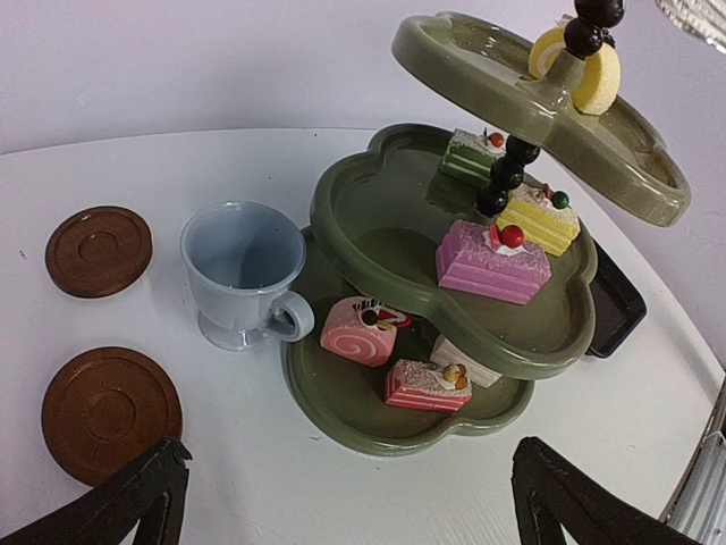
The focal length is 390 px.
> Look at the pale blue cup: is the pink swirl roll to its left or its right in the photo?
right
> Which vertical direction in the frame gets the yellow cake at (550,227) over to the pink swirl roll?
down
> Across the image, toward the yellow cake, which way does the pink swirl roll need to go? Left or right?
right
> In terms of width, is the pale blue cup smaller than 18 cm? True or false?
true
> As seen in the frame, should the pale blue cup be carried up or down to reach the pink swirl roll?
down
